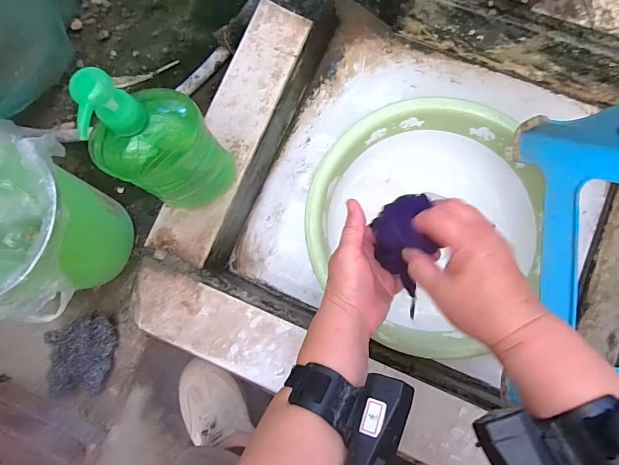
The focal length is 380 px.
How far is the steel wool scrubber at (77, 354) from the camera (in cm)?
61.3
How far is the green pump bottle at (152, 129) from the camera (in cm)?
42.9
